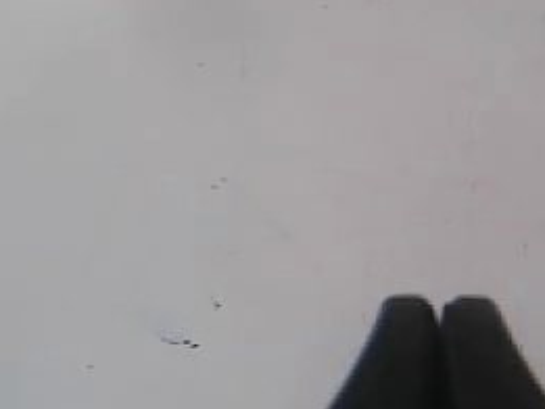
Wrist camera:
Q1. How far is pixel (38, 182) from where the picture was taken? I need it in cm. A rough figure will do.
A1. Approximately 42 cm.

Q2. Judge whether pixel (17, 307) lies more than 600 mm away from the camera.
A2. No.

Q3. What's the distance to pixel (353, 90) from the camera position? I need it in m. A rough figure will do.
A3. Approximately 0.40 m.

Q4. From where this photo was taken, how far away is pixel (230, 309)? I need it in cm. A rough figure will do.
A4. Approximately 33 cm.

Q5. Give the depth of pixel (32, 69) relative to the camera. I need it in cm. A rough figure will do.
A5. Approximately 49 cm.

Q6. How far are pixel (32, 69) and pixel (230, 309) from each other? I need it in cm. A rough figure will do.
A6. Approximately 21 cm.

